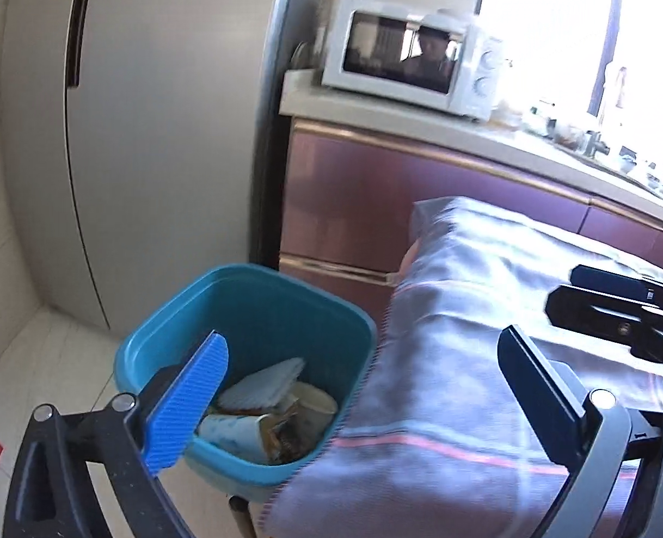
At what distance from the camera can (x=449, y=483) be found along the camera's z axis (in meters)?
0.142

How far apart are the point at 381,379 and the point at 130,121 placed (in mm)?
669

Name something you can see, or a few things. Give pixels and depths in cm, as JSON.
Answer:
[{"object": "bin", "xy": [271, 308], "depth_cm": 36.2}, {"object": "cloth", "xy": [457, 373], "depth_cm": 20.4}, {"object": "trash", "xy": [271, 411], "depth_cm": 33.9}, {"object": "fridge", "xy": [152, 100], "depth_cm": 52.6}, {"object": "microwave", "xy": [407, 52], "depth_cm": 68.1}, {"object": "counter", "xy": [413, 112], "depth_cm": 65.4}]

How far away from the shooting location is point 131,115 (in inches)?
21.42

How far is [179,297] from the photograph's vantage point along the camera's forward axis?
301 mm

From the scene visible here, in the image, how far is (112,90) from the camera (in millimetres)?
514

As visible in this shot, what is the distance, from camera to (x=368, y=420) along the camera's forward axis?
0.656 feet

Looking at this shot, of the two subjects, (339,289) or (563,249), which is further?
(339,289)

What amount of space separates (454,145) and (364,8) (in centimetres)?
41.5

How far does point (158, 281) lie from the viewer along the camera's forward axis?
778mm

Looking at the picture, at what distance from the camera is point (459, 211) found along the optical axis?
43.4 centimetres

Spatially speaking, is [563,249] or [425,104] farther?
[425,104]

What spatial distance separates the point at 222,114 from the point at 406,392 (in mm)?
544

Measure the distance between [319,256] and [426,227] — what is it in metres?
0.368

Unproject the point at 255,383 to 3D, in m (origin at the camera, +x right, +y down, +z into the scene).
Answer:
(-0.091, 0.137, 0.376)

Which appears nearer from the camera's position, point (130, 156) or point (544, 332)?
point (544, 332)

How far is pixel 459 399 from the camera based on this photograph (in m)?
0.187

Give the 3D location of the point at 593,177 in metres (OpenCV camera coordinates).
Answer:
(0.611, -0.201, 0.590)
